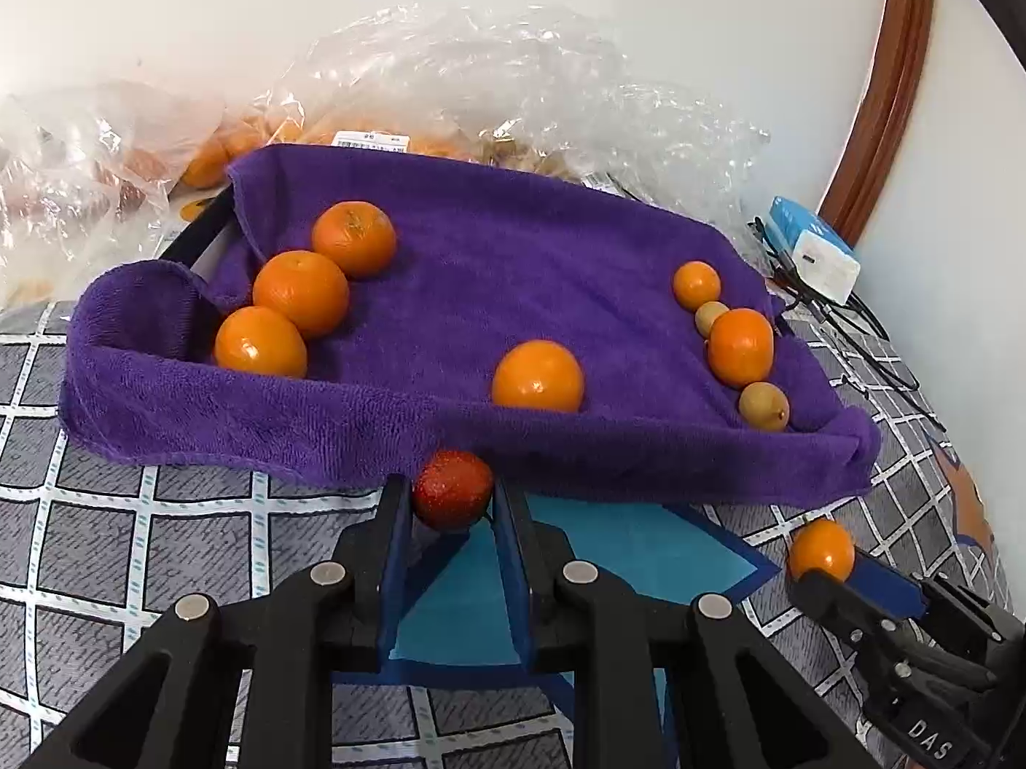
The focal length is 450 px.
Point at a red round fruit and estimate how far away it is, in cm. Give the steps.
Position in the image: (452, 487)
Edges: (443, 531), (460, 450)
Size in pixels = √((460 − 443)² + (531 − 450)²) = 83 px
Actual size ≈ 2.2 cm
Depth = focal length × actual size ÷ size in pixels = 450 × 2.2 ÷ 83 = 11.9 cm
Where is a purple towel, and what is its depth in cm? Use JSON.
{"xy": [504, 257], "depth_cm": 24.6}
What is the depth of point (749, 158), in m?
0.31
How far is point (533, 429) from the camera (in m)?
0.13
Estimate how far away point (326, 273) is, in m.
0.17
